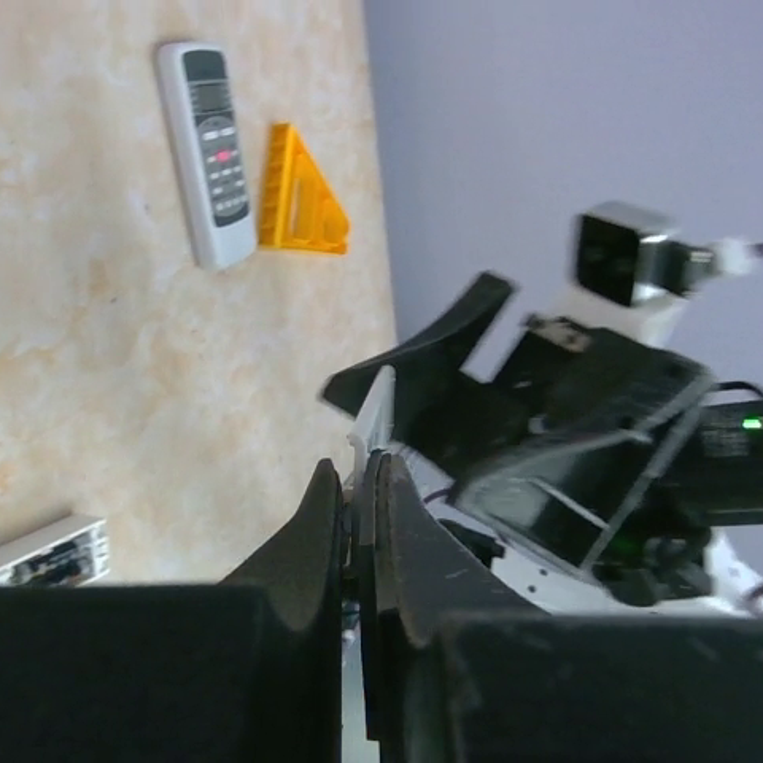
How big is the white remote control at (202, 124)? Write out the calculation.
Actual span ~ 13.2 cm
Endpoints: (187, 43), (228, 266)
Apparent span = sqrt((228 - 187)**2 + (266 - 43)**2) = 227 px
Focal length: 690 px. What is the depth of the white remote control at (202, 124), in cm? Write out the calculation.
Distance = focal length * actual span / apparent span = 690 * 13.2 / 227 = 40.1 cm
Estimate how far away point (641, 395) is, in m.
0.28
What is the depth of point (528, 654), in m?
0.04
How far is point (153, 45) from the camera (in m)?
0.39
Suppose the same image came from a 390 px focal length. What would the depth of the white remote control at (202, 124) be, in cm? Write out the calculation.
Distance = focal length * actual span / apparent span = 390 * 13.2 / 227 = 22.7 cm
